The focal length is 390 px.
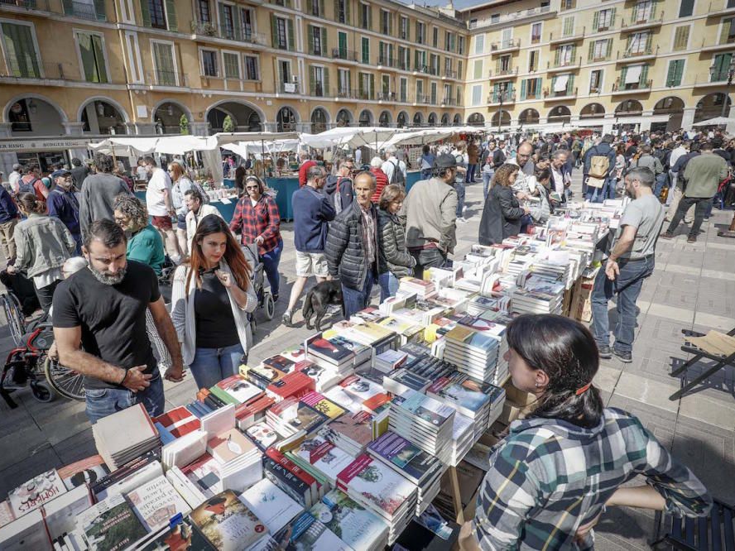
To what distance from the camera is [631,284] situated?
4037 mm

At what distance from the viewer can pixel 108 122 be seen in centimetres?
2150

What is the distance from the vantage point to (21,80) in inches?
632

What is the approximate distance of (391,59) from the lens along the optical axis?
33.1 m

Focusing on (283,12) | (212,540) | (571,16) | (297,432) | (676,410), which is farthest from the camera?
(571,16)

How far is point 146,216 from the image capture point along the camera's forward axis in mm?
3706

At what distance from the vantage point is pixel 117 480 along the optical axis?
1.45 meters

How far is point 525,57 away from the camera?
38.0 metres

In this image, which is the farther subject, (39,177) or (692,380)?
(39,177)

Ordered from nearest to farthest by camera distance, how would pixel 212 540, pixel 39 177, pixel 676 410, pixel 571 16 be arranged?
pixel 212 540 < pixel 676 410 < pixel 39 177 < pixel 571 16

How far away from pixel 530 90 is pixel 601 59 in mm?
6072

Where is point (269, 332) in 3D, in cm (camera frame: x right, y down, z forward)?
(-122, 71, 481)

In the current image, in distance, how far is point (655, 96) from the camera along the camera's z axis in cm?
3178

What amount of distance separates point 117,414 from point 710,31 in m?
41.6

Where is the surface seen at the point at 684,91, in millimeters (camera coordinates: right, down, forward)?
(23956, -13936, 30589)

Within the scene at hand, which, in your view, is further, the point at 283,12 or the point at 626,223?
the point at 283,12

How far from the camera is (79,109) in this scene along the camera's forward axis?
17.9 metres

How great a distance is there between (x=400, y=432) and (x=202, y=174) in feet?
45.6

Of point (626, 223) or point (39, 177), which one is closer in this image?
point (626, 223)

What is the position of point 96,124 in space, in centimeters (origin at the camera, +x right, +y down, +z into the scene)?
(-1464, -814, 2061)

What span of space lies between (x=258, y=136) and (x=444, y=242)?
26.3 feet

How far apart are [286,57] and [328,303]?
1010 inches

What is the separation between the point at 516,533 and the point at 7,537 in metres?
1.55
